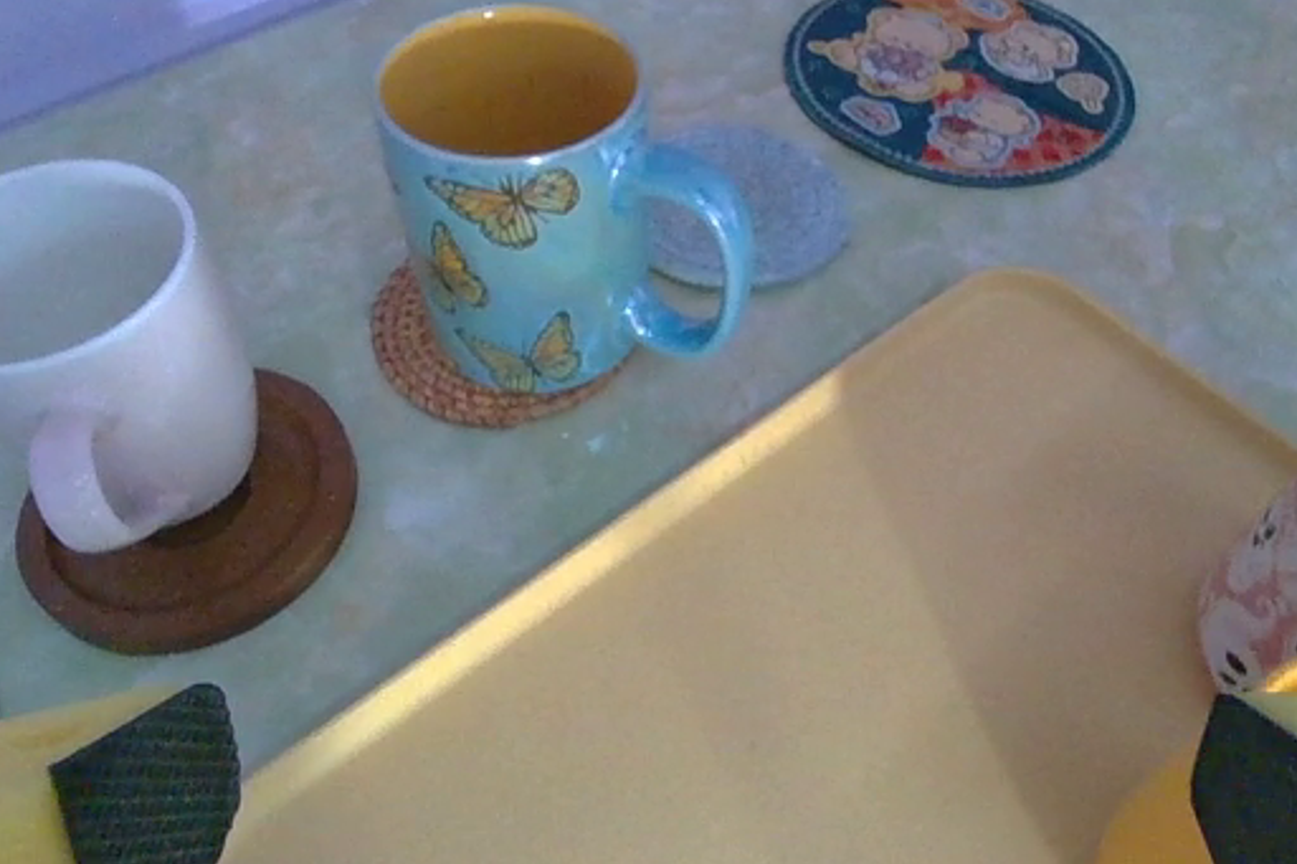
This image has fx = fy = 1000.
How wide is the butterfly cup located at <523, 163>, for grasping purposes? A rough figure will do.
Approx. 0.09 m.

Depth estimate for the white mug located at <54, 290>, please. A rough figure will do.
Approx. 0.31 m.

